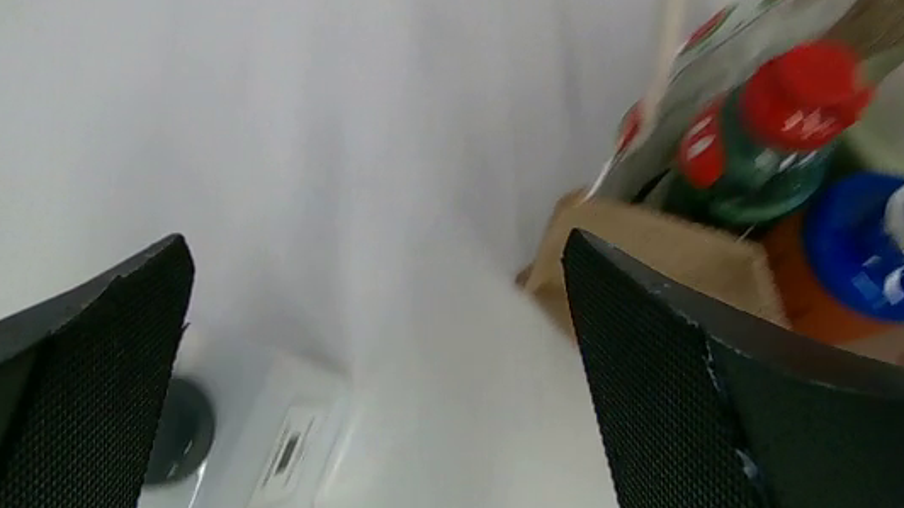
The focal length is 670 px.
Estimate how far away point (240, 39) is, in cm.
46.1
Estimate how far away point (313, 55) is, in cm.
44.8
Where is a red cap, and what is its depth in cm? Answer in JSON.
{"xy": [807, 94], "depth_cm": 19.0}
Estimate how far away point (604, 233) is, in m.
0.246
